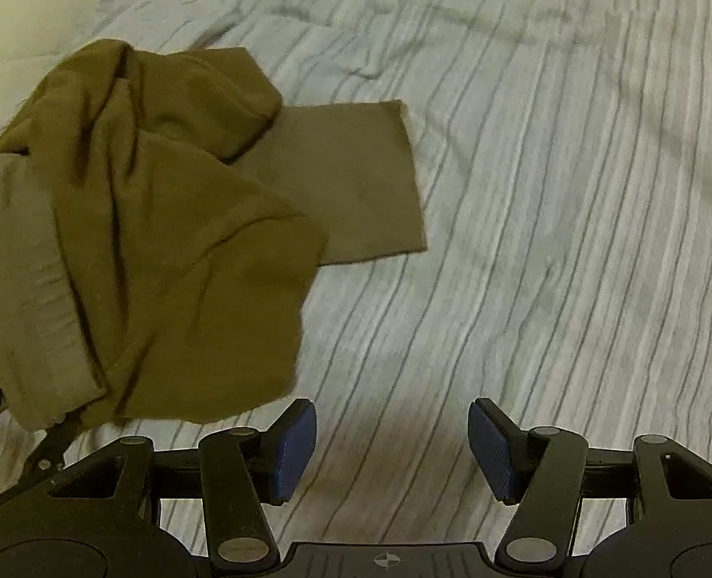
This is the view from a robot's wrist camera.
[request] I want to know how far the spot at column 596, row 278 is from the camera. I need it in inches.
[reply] Around 8.9 in.
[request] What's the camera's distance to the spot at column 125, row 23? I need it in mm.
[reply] Around 412 mm.
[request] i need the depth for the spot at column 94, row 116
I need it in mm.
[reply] Around 246 mm.
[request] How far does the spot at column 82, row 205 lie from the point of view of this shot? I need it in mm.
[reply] Around 233 mm.
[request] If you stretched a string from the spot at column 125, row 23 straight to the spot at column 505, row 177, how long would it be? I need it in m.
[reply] Around 0.420 m.
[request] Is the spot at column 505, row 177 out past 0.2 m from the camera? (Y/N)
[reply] Y.
